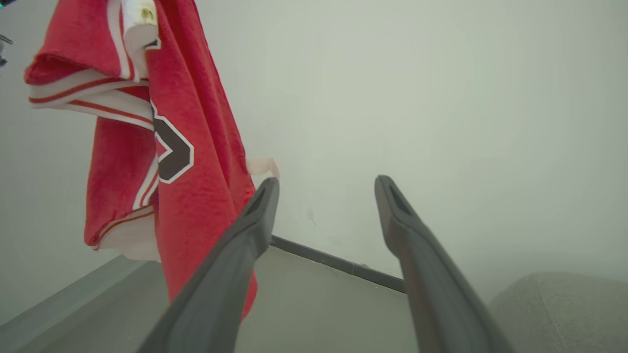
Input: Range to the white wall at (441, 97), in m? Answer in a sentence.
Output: Seen from the camera, the white wall at (441, 97) lies at a depth of 0.540 m.
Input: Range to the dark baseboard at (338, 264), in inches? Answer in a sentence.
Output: The camera sees the dark baseboard at (338, 264) at a depth of 33.8 in.
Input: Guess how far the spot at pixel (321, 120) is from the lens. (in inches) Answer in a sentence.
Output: The camera is separated from the spot at pixel (321, 120) by 26.8 in.
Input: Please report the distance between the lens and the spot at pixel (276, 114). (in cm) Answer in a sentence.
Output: The camera is separated from the spot at pixel (276, 114) by 73.5 cm.
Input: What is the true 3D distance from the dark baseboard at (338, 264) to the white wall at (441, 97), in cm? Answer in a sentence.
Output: Taking depth into account, the dark baseboard at (338, 264) and the white wall at (441, 97) are 59.5 cm apart.
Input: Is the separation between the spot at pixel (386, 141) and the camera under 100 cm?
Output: yep
